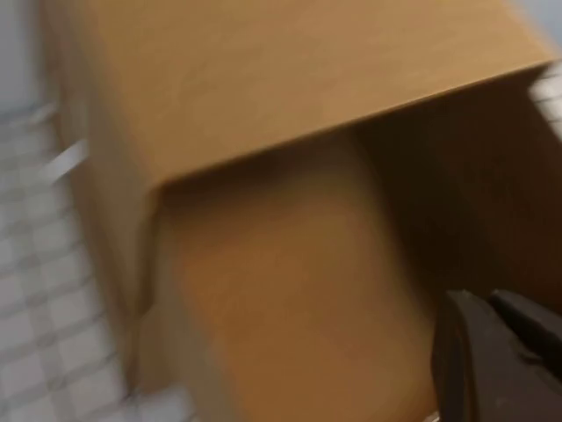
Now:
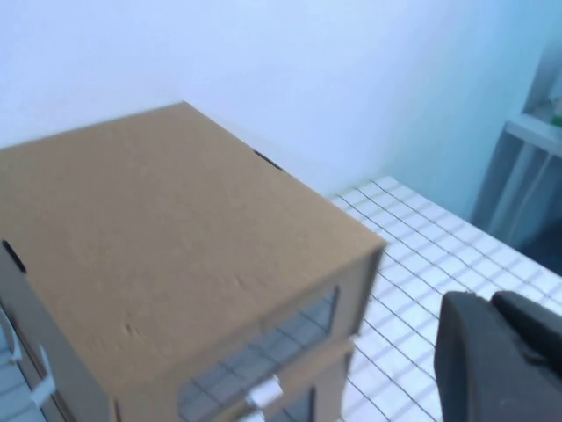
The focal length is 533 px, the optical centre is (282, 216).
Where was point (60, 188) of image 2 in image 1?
out of view
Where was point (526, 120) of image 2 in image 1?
out of view
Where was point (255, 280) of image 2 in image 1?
[351, 74]
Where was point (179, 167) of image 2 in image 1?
out of view
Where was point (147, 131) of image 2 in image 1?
out of view
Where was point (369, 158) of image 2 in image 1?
out of view
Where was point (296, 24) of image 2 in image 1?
out of view
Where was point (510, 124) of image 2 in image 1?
out of view
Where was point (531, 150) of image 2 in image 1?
out of view
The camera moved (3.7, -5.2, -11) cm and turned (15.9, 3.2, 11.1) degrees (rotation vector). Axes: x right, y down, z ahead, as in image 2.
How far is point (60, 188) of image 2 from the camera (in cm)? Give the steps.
Match in image 1: out of view, so can't triangulate
Depth ≈ 52.2 cm
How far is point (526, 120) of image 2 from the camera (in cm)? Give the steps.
Match in image 1: out of view, so can't triangulate
Depth ≈ 130.6 cm
